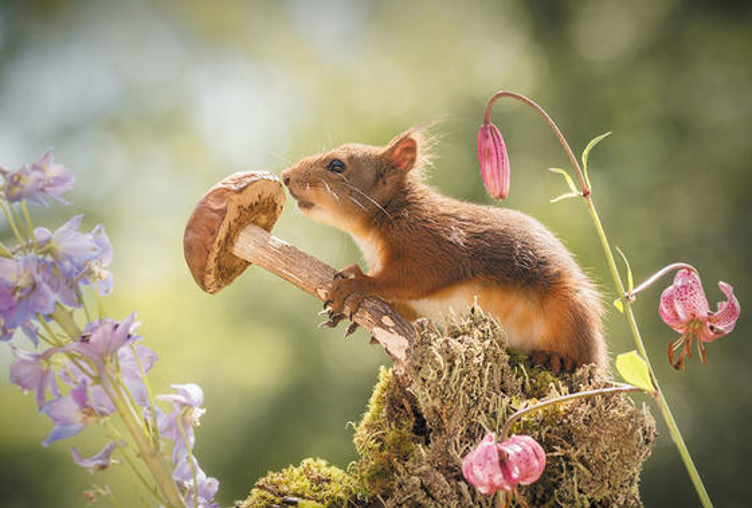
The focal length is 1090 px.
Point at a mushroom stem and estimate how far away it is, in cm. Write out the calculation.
Location: (320, 288)
Endpoints: (239, 231), (410, 344)
Apparent size = sqrt((410 - 239)^2 + (344 - 231)^2) = 205 px
True size ≈ 8.8 cm
Distance = focal length * true size / apparent size = 1090 * 8.8 / 205 = 46.8 cm
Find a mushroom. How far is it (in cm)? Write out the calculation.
Location: (250, 242)
Endpoints: (196, 204), (408, 344)
Apparent size = sqrt((408 - 196)^2 + (344 - 204)^2) = 254 px
True size ≈ 10.9 cm
Distance = focal length * true size / apparent size = 1090 * 10.9 / 254 = 46.8 cm
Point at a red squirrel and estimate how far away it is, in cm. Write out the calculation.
Location: (449, 253)
Endpoints: (293, 167), (604, 344)
Apparent size = sqrt((604 - 293)^2 + (344 - 167)^2) = 358 px
True size ≈ 16.1 cm
Distance = focal length * true size / apparent size = 1090 * 16.1 / 358 = 49.0 cm
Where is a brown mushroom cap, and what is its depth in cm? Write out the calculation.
Location: (227, 223)
Endpoints: (194, 277), (265, 172)
Apparent size = sqrt((265 - 194)^2 + (277 - 172)^2) = 127 px
True size ≈ 5.4 cm
Distance = focal length * true size / apparent size = 1090 * 5.4 / 127 = 46.3 cm
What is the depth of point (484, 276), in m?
0.483
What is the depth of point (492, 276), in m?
0.481
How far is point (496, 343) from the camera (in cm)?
41.4
